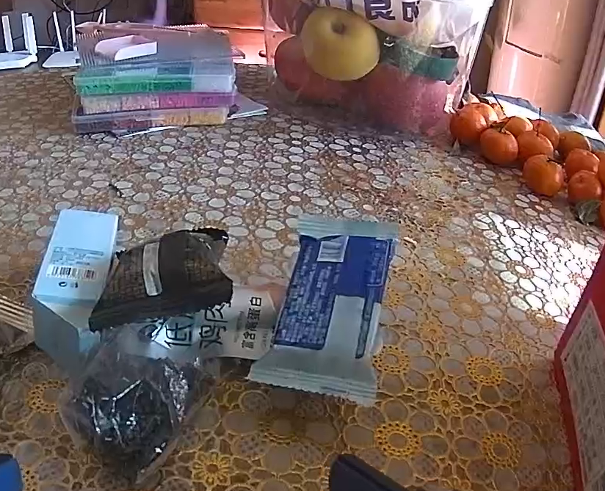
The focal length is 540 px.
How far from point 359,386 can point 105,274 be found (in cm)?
11.8

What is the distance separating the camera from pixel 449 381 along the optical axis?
24.4 cm

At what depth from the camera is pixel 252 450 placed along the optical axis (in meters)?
0.198

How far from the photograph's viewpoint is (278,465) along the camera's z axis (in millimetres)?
194

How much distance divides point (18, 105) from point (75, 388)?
409mm

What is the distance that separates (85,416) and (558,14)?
160.4cm

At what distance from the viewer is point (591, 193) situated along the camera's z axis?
16.04 inches

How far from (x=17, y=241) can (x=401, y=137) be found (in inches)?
12.90

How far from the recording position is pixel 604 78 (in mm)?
1237

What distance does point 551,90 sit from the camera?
1.455m

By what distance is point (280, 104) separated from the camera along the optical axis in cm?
50.4

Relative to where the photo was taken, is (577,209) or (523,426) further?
(577,209)

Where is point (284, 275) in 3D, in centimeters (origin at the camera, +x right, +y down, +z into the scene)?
(-1.0, 1.6, 29.1)

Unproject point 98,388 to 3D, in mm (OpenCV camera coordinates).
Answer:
(-69, 48, 172)

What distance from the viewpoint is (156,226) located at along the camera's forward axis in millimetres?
317

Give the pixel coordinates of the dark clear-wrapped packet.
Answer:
[135, 401]

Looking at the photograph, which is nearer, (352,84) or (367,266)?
(367,266)

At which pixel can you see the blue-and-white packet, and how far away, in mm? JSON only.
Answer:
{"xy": [333, 310], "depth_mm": 222}
